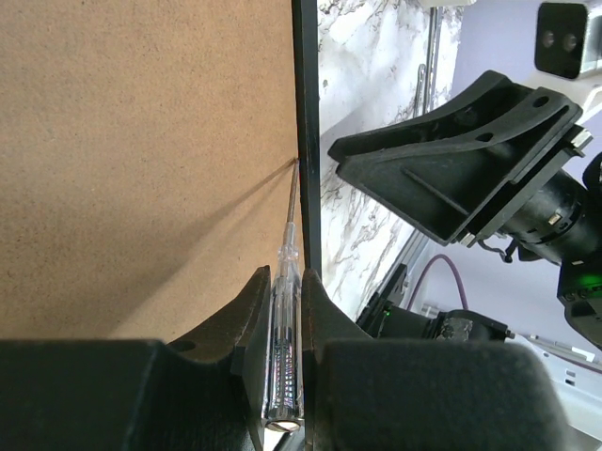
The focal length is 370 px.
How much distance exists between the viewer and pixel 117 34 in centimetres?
10.6

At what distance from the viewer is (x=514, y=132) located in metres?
0.190

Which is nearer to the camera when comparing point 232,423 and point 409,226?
point 232,423

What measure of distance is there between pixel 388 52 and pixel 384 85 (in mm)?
26

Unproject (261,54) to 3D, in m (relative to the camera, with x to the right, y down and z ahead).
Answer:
(-0.019, -0.076, 0.159)

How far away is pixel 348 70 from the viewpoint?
0.253 metres

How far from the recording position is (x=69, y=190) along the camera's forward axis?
0.106m

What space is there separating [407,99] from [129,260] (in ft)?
1.088

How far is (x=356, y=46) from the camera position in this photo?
0.834 ft

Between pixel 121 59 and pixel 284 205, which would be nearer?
pixel 121 59

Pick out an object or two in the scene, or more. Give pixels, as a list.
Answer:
- clear-handled screwdriver (284, 319)

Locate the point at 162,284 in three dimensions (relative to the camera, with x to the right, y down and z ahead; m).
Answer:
(-0.056, 0.021, 0.146)

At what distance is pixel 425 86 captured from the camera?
0.416m

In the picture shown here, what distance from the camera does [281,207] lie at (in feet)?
0.674

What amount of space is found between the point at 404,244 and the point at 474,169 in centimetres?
33.5

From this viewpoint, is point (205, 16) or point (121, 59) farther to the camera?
point (205, 16)

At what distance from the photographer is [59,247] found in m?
0.108

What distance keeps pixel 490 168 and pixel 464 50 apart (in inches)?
15.87
